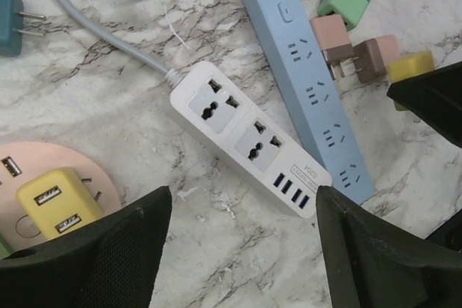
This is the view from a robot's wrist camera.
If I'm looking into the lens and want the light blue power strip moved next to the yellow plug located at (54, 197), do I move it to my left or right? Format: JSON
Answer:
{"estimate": "right"}
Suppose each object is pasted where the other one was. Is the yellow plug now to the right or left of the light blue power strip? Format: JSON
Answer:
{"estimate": "right"}
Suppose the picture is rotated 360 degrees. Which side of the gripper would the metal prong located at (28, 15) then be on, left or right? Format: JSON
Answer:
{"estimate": "left"}
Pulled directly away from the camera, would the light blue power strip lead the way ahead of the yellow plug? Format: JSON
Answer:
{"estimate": "yes"}
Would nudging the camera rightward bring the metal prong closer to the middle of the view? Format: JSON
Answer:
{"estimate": "no"}
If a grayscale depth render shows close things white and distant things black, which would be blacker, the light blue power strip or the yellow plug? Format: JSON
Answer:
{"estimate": "the light blue power strip"}
